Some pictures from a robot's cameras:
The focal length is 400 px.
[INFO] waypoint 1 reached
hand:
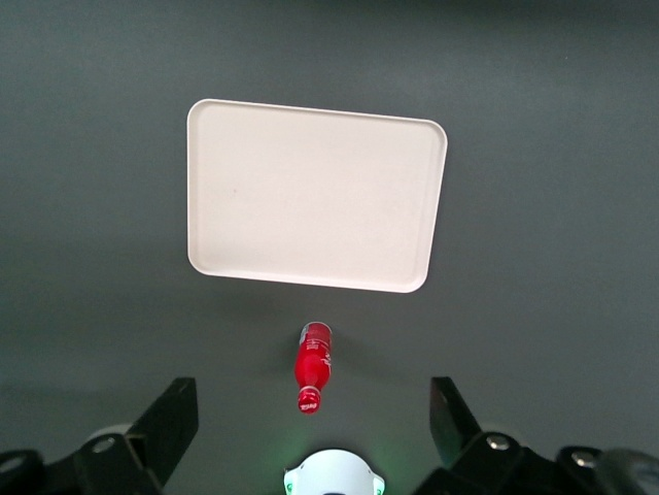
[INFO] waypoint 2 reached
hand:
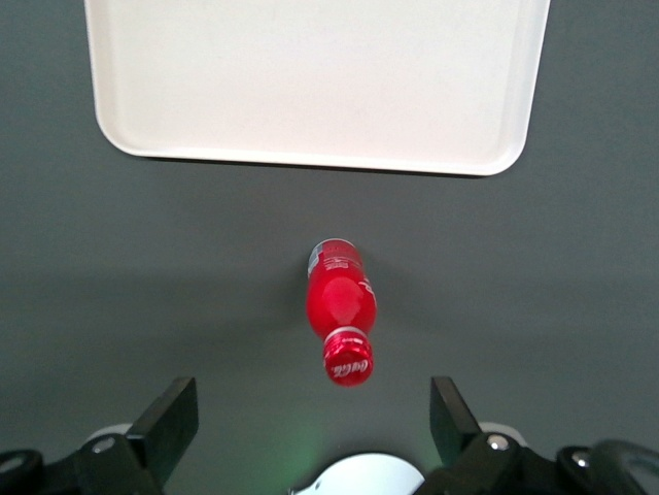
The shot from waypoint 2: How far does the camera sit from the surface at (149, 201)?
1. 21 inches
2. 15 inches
2. 15 inches
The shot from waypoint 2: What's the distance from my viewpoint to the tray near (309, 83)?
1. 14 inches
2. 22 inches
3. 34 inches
1. 14 inches
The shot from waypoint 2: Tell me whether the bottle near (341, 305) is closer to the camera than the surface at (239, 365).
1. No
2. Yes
2. Yes
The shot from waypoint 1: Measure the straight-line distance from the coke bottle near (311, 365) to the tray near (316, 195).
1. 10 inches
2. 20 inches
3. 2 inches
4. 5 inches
1. 10 inches
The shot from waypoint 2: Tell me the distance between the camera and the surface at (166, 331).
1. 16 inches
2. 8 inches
1. 16 inches
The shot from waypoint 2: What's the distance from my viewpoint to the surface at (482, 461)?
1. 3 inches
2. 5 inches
1. 3 inches
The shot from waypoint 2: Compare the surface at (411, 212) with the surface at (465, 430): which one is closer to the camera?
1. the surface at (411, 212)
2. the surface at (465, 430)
2. the surface at (465, 430)
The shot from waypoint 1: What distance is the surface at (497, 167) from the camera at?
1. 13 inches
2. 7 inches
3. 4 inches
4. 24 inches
4. 24 inches
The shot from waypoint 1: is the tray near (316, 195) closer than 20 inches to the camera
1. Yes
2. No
2. No
